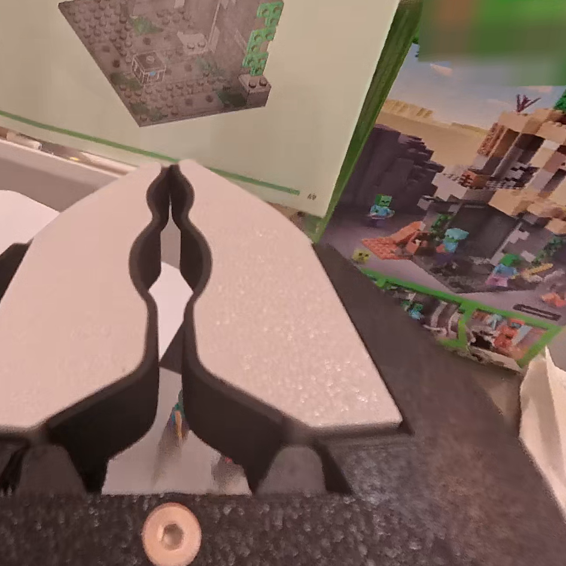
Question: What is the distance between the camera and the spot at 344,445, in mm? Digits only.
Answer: 70

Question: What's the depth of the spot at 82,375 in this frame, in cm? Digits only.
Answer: 6.9

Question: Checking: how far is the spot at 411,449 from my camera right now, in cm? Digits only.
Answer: 7.1

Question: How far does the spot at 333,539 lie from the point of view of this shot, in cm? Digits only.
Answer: 5.7

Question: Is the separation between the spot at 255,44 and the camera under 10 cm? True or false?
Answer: False

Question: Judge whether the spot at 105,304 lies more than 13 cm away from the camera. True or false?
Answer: False

